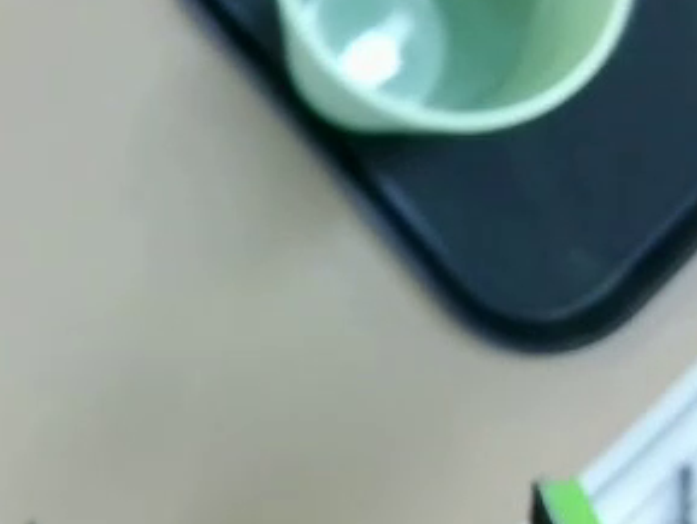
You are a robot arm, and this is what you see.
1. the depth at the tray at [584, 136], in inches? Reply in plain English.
In this image, the depth of the tray at [584, 136] is roughly 14.0 in.
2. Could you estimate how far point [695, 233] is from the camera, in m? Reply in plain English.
The range from the camera to point [695, 233] is 0.362 m.
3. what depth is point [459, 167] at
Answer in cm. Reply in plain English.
The estimated depth of point [459, 167] from the camera is 35.2 cm.
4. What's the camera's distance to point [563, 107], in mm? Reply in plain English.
Point [563, 107] is at a depth of 353 mm.
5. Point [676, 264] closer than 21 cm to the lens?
No.
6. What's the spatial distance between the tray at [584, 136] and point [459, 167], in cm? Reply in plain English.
As the crow flies, the tray at [584, 136] to point [459, 167] is 5.6 cm.
